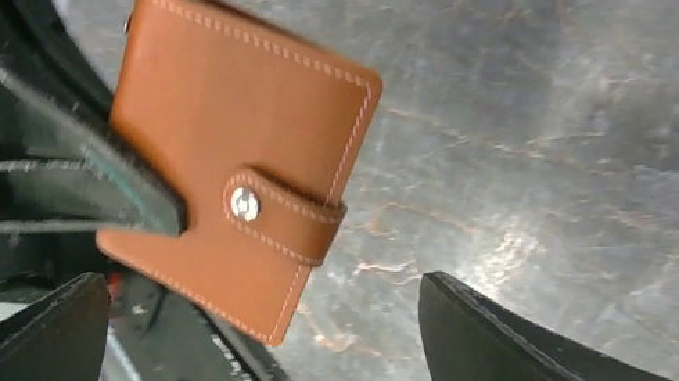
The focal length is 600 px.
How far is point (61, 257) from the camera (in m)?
0.549
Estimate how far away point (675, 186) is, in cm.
25.9
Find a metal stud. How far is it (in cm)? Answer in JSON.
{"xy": [244, 202], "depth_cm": 18.9}
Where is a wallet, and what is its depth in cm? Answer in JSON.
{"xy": [244, 105], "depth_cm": 17.6}
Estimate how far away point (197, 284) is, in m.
0.213
